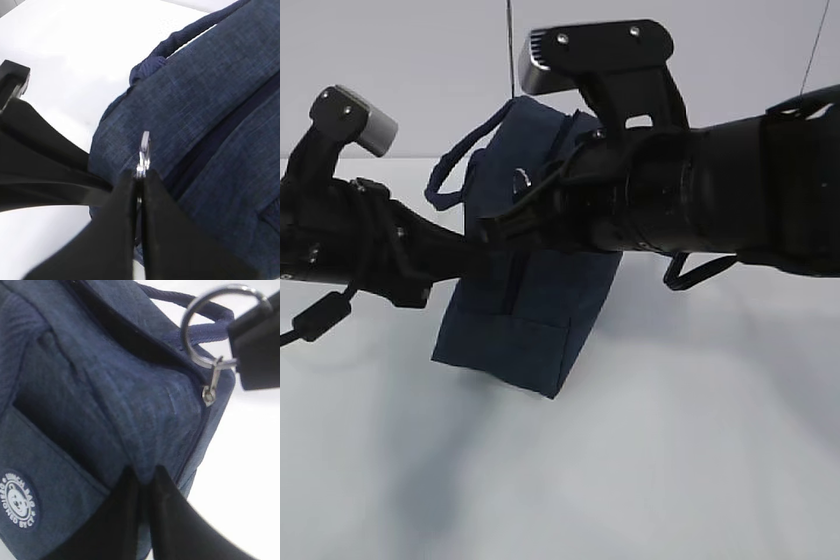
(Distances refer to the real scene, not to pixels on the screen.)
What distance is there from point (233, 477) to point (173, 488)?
9.24 inches

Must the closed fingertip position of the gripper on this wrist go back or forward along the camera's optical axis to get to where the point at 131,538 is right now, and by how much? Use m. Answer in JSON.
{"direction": "back", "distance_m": 0.051}

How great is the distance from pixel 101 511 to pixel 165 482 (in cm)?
2.6

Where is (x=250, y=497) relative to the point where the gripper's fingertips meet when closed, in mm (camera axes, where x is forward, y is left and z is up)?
(180, -112, -52)

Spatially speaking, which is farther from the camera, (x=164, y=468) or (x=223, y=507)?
(x=223, y=507)

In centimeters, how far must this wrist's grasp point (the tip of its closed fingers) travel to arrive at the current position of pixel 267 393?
34.1

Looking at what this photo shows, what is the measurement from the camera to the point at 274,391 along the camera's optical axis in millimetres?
410

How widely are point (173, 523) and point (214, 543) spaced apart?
0.042ft

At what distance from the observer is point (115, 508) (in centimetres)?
8.5

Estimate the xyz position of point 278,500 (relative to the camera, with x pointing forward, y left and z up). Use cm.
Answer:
(30.6, -14.5, -8.4)

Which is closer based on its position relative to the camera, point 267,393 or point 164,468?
point 164,468

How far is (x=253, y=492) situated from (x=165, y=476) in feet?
0.773

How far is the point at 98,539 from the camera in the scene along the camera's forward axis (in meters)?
0.070

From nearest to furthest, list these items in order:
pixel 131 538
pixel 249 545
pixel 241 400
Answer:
pixel 131 538
pixel 249 545
pixel 241 400

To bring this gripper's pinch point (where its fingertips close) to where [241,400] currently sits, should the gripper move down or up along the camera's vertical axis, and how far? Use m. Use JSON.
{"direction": "up", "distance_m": 0.054}

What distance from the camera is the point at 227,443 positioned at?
339 millimetres

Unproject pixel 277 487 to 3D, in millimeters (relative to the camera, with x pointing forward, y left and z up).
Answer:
(315, -148, -73)

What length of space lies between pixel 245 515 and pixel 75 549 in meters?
0.260

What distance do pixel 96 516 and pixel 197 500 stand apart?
22.4 cm

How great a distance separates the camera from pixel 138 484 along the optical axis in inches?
3.96

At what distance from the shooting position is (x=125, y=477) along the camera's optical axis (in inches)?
4.09

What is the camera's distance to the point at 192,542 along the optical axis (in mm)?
68

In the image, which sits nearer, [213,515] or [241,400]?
[213,515]

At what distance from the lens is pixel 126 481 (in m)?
0.102

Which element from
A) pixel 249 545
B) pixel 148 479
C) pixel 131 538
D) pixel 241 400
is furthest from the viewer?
pixel 241 400

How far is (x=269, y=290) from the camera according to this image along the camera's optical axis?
0.607m

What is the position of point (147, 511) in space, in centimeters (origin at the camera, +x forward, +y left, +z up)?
(10.1, -0.3, -3.2)
